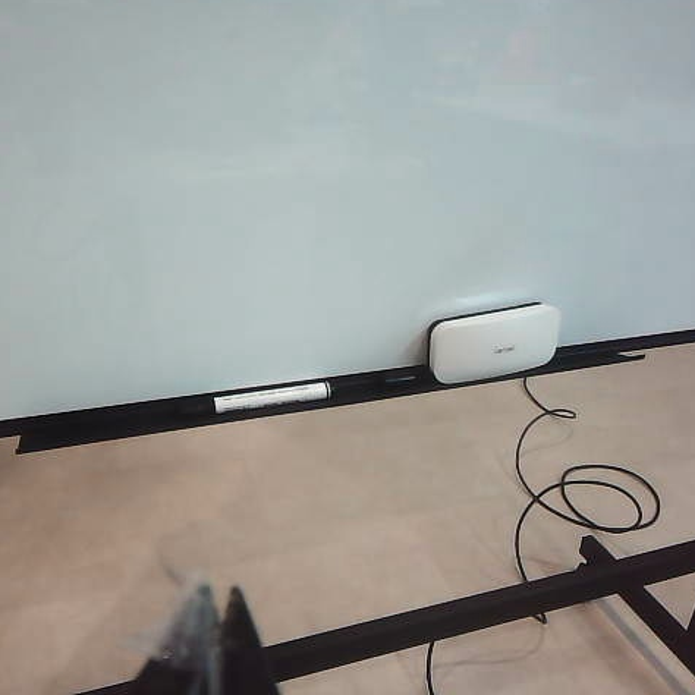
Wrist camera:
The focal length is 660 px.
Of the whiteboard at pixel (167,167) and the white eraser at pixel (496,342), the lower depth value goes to the whiteboard.
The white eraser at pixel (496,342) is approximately 6.4 cm in width.
